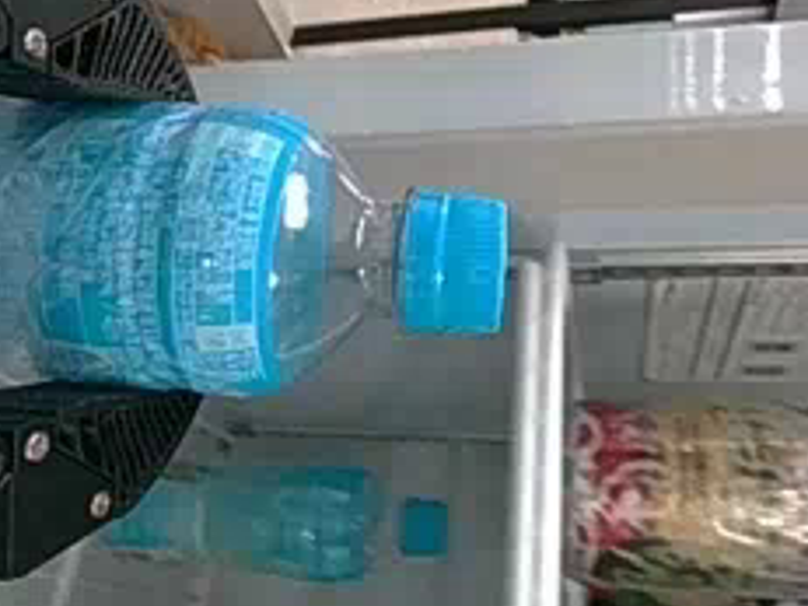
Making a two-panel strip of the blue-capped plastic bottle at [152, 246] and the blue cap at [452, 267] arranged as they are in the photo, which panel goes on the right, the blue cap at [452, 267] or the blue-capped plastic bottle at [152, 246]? the blue cap
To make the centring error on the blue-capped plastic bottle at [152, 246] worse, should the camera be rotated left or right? right
